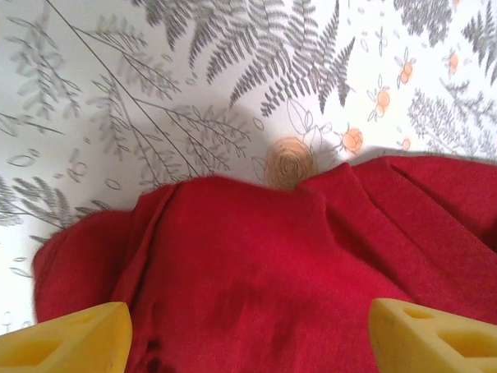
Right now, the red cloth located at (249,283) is 8.1 centimeters from the gripper tips.
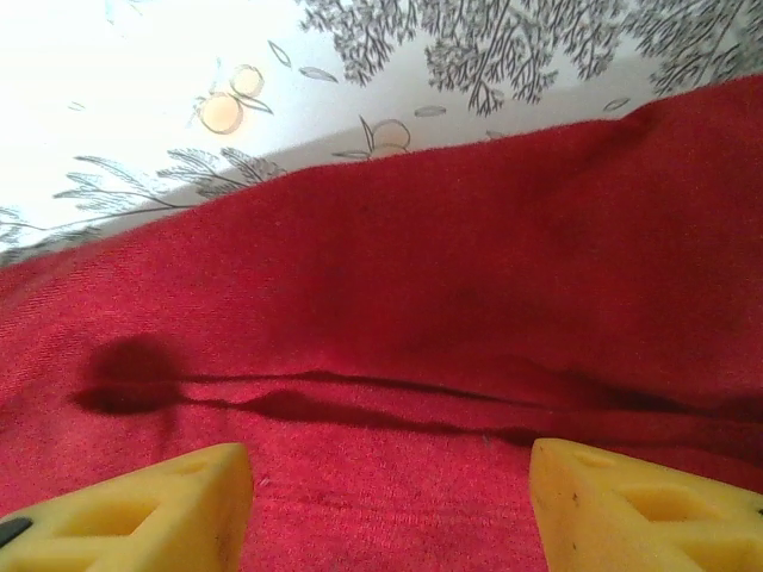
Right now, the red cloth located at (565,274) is 5.7 centimeters from the gripper tips.
